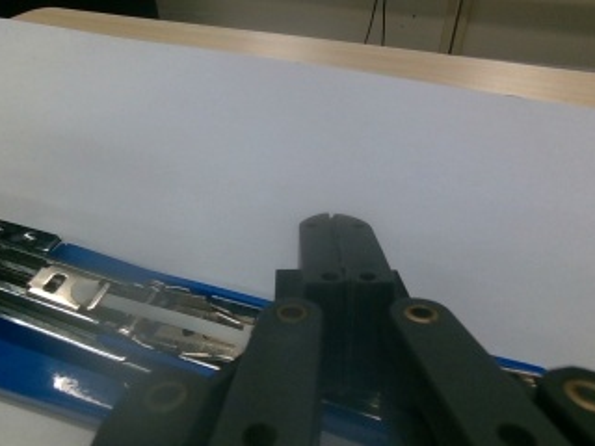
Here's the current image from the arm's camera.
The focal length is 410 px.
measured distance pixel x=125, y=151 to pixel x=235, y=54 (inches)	5.2
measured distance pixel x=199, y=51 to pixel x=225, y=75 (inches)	2.0
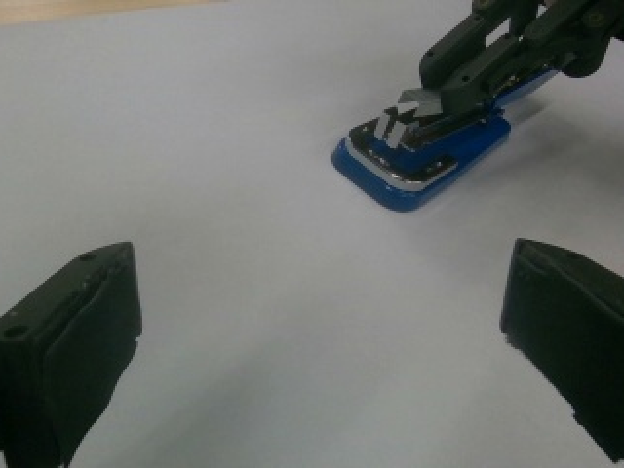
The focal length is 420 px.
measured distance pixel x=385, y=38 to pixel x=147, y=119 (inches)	9.5
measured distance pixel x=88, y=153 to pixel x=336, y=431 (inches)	6.9
